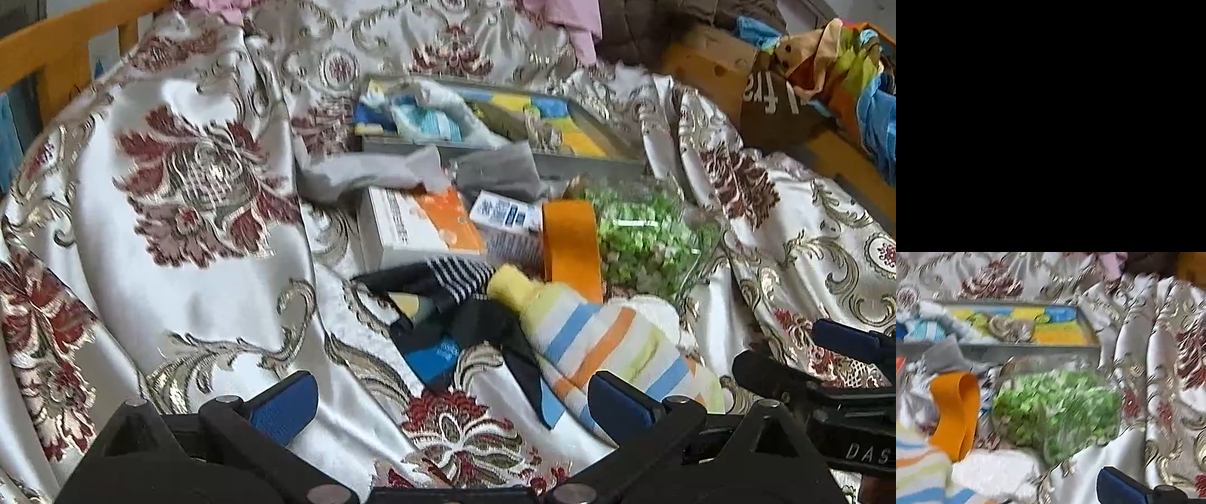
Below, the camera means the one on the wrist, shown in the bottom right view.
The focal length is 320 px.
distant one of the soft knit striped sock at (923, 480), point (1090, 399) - point (1090, 399)
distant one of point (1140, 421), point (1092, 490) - point (1140, 421)
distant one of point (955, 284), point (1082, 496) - point (955, 284)
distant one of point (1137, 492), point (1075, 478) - point (1075, 478)
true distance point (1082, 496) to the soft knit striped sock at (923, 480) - 13.7 cm
